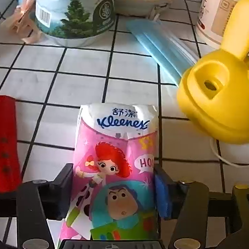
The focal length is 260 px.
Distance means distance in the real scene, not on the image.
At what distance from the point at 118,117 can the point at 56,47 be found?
160 mm

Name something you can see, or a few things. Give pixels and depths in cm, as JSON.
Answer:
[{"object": "yellow rabbit-eared toy", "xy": [230, 91], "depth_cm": 18.1}, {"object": "blue face mask", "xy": [162, 43], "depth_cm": 25.7}, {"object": "pink Kleenex tissue pack", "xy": [115, 166], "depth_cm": 12.8}]

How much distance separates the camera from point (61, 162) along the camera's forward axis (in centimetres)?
17.5

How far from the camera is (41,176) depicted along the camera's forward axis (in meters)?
0.167

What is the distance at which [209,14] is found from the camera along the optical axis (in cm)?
25.5

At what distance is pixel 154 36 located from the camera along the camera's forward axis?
0.864ft

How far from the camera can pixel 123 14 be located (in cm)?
29.8

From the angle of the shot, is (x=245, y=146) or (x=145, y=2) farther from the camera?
(x=145, y=2)

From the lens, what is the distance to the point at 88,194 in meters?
0.125

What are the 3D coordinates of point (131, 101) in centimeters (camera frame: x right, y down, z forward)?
(0.6, -2.0, 22.1)

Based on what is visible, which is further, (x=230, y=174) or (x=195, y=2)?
(x=195, y=2)

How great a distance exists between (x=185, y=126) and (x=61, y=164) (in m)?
0.103

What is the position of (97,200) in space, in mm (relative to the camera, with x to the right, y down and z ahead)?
(-13, 38, 124)

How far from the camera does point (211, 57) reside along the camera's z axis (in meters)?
0.197

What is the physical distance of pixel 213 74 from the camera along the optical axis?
197 mm

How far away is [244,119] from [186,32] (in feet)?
0.520

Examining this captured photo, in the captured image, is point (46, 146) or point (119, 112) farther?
point (46, 146)

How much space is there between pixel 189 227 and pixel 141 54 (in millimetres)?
215
